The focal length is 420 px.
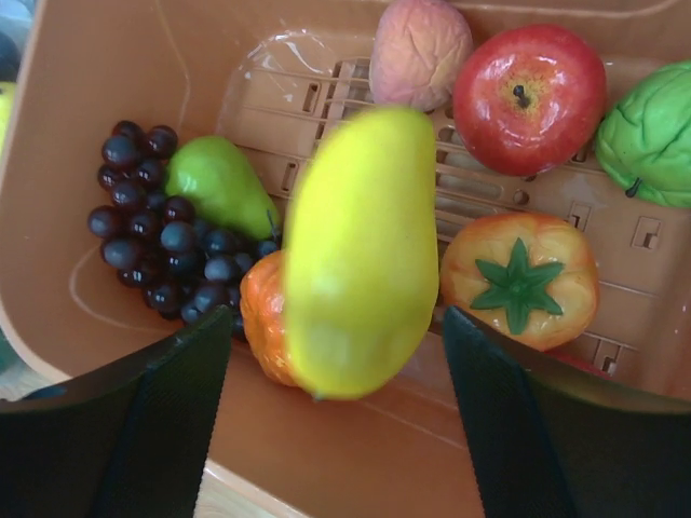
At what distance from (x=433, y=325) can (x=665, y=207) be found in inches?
6.00

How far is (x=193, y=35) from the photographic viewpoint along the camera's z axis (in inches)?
11.58

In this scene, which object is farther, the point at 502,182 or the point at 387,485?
the point at 502,182

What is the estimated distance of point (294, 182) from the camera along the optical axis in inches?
12.82

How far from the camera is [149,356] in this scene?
3.74 inches

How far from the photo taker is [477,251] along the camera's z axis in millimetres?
213

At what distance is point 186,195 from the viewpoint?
0.879 ft

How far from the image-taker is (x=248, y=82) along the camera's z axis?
341mm

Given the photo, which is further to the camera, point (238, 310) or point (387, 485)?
point (238, 310)

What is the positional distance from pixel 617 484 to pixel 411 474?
15.5 centimetres

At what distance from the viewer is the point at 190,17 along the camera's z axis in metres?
0.285

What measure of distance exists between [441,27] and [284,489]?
0.245 metres

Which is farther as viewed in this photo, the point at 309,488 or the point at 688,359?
the point at 688,359

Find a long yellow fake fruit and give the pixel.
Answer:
(362,248)

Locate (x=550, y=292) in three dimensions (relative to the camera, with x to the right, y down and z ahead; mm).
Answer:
(101, 17, 200)

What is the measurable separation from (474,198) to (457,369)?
178 millimetres

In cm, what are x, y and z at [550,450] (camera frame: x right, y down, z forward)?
(3.6, 3.4, 7.2)

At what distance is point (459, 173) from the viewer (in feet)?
0.933
